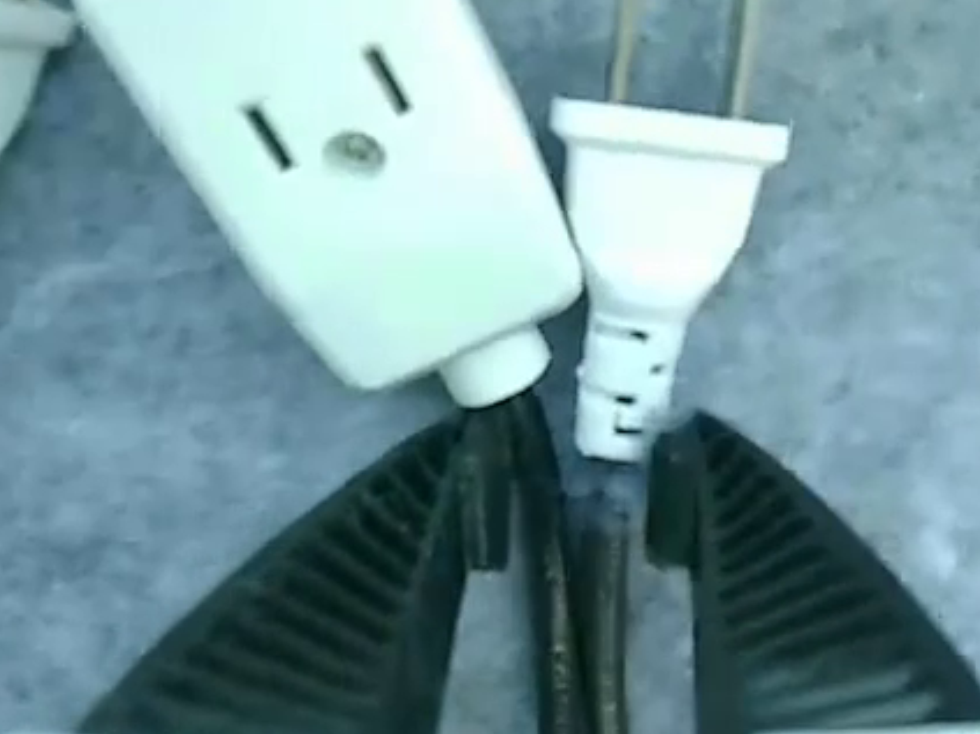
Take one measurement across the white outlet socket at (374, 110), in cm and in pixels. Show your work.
Physical size: about 3.2 cm
Endpoints: (201, 196), (494, 52)
Size in pixels = sqrt((494 - 201)^2 + (196 - 52)^2) = 326 px
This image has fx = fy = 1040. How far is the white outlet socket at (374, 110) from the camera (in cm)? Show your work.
Distance from the camera = focal length * physical size / size in pixels = 1040 * 3.2 / 326 = 10.2 cm
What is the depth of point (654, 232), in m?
0.106
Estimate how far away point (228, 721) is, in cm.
8.0
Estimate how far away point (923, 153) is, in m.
0.115
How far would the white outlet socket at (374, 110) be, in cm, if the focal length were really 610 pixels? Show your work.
Distance from the camera = focal length * physical size / size in pixels = 610 * 3.2 / 326 = 6.0 cm
